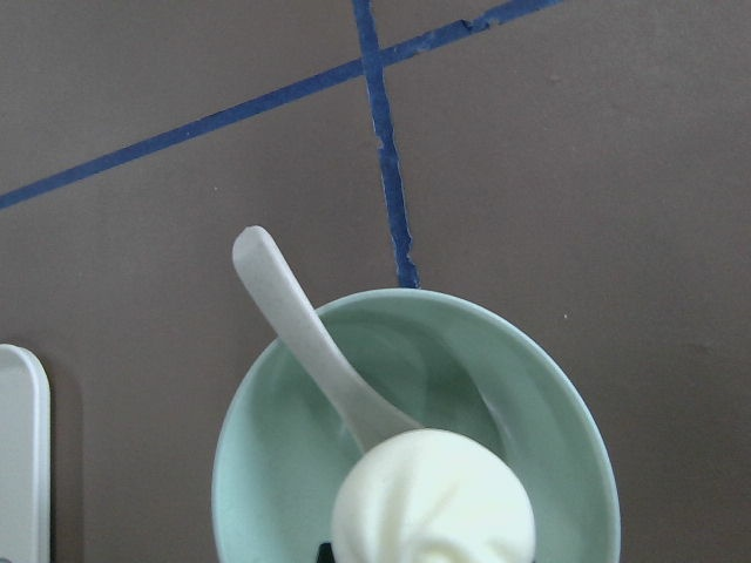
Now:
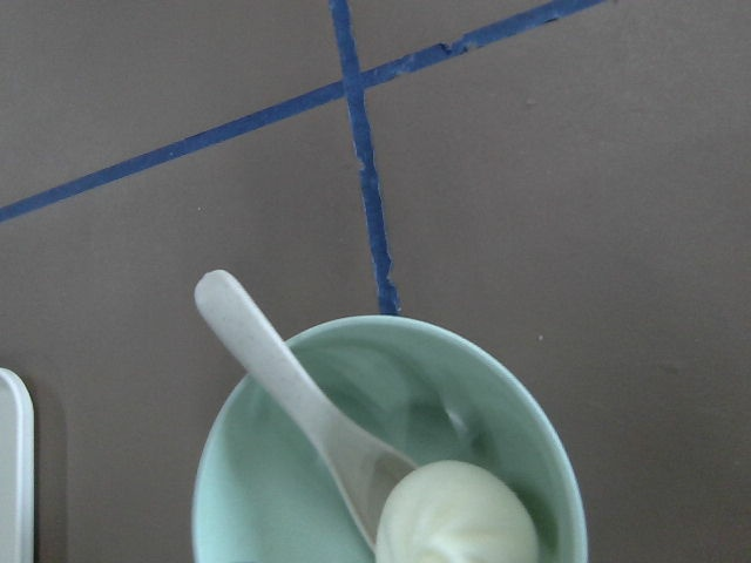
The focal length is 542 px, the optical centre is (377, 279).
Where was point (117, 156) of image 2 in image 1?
[134, 137]
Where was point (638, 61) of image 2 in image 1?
[666, 35]
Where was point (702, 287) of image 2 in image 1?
[731, 265]
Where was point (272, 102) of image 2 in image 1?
[290, 81]
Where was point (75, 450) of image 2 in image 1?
[92, 430]
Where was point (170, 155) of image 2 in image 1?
[187, 135]
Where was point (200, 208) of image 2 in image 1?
[217, 188]
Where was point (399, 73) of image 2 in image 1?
[419, 50]
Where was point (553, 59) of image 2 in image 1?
[578, 34]
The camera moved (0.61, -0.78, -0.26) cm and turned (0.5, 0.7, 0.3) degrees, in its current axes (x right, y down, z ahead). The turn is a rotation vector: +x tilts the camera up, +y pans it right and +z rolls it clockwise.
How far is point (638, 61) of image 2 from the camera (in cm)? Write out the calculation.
Match in image 1: (666, 35)
Lens distortion: small
Without the rotation = (666, 35) rotated by (-0.5, -0.7, -0.3) degrees = (655, 41)
Shift in y = 41 - 61 = -20 px
Pixels from centre = 41 - 279 = -238 px
Depth = (focal length * move down - pixels from centre * move ahead) / shift = (542 * (-0.78) - (-238) * (-0.26)) / (-20) = (-422.76 - 61.88) / (-20) = -484.64 / (-20) = 24.2 cm
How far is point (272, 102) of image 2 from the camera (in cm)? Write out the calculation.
Match in image 1: (290, 81)
Lens distortion: small
Without the rotation = (290, 81) rotated by (-0.5, -0.7, -0.3) degrees = (282, 86)
Shift in y = 86 - 102 = -16 px
Pixels from centre = 86 - 279 = -193 px
Depth = (focal length * move down - pixels from centre * move ahead) / shift = (542 * (-0.78) - (-193) * (-0.26)) / (-16) = (-422.76 - 50.18) / (-16) = -472.94 / (-16) = 29.6 cm
